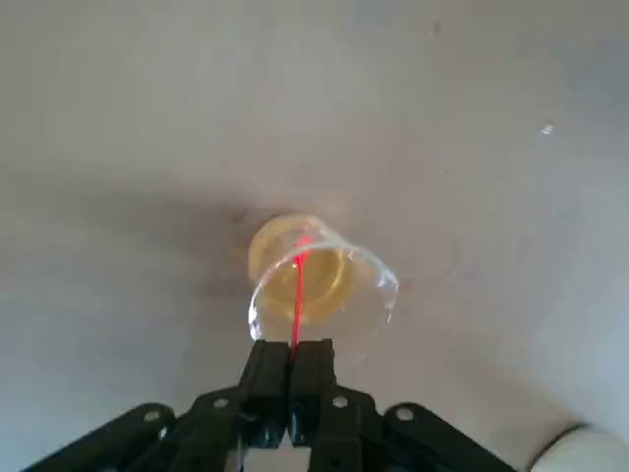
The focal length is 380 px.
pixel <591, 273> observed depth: 35.7 centimeters
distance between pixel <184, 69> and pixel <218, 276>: 14.3 centimeters
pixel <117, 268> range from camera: 26.5 centimeters
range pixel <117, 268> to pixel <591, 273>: 41.0 centimeters
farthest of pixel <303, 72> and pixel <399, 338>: pixel <399, 338>
